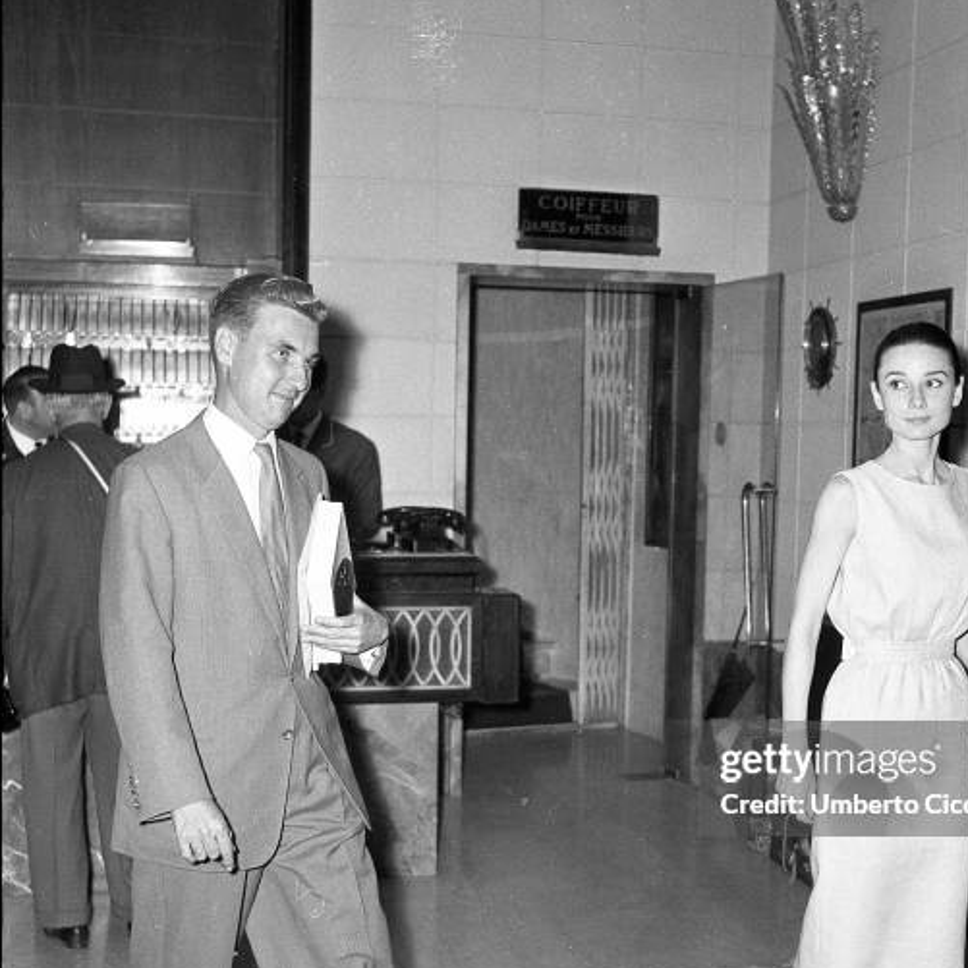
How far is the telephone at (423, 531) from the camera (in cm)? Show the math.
Edge pixels: (379, 527), (467, 527)
True span parallel to the image plane ≈ 31.3 cm
Span in the image = 467 − 379 = 88 px
Focal length ≈ 1580 px
Depth = focal length × true span ÷ span in the image = 1580 × 31.3 ÷ 88 = 562.0 cm
